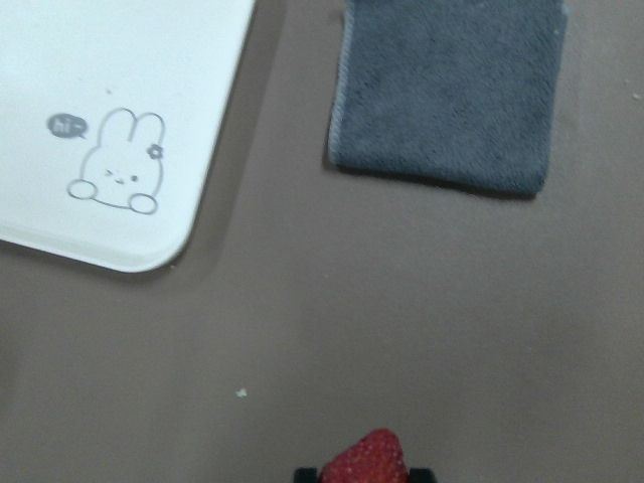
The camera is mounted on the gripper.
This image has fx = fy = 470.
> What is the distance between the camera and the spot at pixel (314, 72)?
29.0 centimeters
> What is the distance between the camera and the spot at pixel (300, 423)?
25.7 centimeters
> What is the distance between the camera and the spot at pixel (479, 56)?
27.1 centimeters
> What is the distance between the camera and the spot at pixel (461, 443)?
24.6 centimeters
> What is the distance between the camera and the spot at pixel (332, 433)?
25.4 centimeters
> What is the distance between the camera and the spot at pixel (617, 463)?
23.7 centimeters
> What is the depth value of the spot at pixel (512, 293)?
25.6 centimeters
